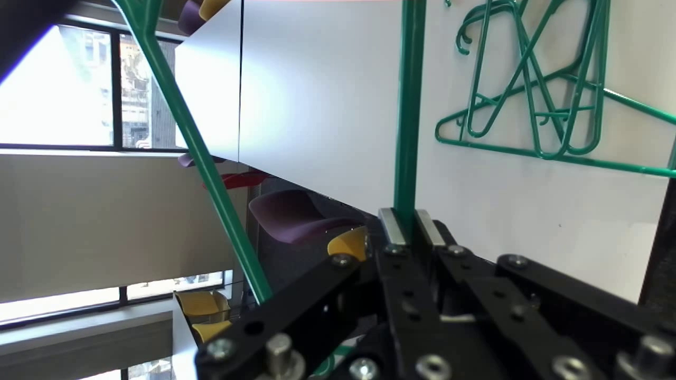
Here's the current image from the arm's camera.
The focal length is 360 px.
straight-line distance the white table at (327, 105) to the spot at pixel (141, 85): 2.73 m
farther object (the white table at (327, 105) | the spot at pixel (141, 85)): the spot at pixel (141, 85)
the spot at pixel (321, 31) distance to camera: 1.03 m
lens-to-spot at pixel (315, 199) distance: 1.67 m
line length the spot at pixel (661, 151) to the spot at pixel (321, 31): 0.84 m
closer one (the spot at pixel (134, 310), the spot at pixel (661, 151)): the spot at pixel (661, 151)
